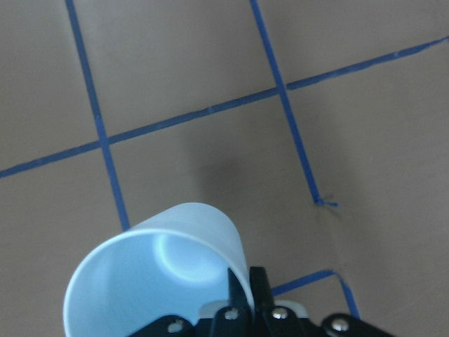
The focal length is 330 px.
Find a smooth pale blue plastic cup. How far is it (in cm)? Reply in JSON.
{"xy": [164, 267], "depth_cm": 20.2}
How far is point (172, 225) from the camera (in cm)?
15.7
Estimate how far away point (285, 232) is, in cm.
41.1
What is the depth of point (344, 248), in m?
0.412
